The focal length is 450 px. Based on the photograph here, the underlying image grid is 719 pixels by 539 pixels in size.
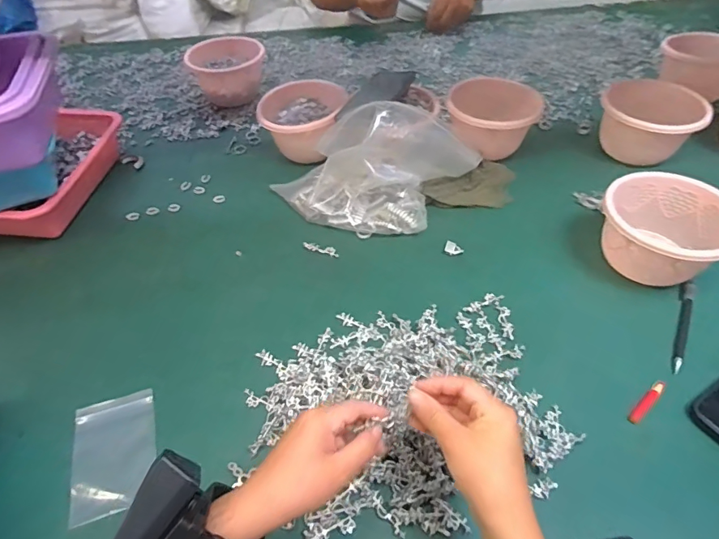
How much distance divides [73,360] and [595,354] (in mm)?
600

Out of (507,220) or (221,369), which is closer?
(221,369)

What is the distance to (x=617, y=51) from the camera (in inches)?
38.91

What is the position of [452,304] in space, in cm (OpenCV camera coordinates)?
(11.4, 4.3, 56.2)

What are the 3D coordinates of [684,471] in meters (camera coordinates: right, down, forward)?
(0.301, 0.187, 0.426)

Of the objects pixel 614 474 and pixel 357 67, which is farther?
pixel 357 67

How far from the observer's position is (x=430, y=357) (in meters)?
0.47

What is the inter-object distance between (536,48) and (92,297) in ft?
3.26

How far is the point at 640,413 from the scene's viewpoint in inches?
18.07

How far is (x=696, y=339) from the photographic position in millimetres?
517

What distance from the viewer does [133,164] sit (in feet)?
2.53

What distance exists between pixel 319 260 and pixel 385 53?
0.62m

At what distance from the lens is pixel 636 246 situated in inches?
21.13

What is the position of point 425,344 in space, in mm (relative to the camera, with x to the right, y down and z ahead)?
(72, 82, 495)

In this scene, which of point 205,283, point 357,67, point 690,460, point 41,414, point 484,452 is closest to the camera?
point 484,452

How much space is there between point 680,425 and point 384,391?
11.61 inches

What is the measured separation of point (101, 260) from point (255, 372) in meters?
0.30

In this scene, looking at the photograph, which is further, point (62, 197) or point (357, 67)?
point (357, 67)

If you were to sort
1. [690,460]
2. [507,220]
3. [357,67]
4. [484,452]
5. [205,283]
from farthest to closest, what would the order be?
[357,67]
[507,220]
[205,283]
[690,460]
[484,452]

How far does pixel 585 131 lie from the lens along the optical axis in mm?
796

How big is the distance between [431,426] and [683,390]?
1.031ft

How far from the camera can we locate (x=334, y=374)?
463 mm

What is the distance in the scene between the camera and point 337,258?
622mm
